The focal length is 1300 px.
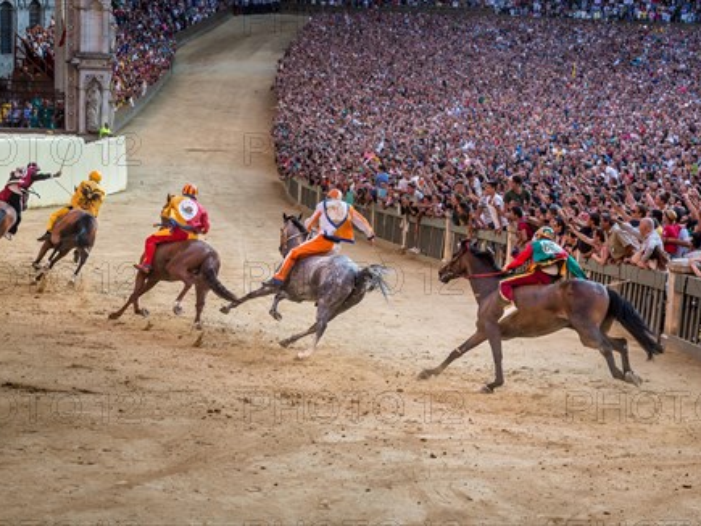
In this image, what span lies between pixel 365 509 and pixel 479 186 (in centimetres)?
1494

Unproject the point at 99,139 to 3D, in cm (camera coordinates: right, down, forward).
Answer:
(-683, -335, 3554)

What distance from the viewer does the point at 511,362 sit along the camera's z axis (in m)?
16.1

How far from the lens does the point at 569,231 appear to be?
1810cm

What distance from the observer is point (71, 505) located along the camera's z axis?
968cm

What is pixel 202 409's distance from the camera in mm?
12723

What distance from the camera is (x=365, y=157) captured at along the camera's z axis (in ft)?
107

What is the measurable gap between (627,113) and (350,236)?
30.5 metres

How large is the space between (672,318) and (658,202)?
10.1 ft

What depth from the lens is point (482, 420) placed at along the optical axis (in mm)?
12919

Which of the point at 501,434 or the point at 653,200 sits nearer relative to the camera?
the point at 501,434

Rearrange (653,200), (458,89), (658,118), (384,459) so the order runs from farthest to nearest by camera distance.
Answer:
(458,89) > (658,118) > (653,200) > (384,459)

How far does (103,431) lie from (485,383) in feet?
16.0

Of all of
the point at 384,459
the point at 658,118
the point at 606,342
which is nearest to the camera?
the point at 384,459

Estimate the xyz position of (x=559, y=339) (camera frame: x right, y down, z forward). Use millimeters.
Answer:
(2885, 1055, 17760)

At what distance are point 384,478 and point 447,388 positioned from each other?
147 inches

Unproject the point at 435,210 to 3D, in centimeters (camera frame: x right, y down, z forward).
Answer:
(164, -100, 2478)

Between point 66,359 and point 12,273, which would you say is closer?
point 66,359

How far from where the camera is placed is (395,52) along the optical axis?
57.0m

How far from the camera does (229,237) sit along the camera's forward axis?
27841 mm

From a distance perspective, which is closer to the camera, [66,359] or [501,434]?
[501,434]

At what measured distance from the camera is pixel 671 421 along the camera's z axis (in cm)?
1319

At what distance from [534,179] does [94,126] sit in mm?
17839
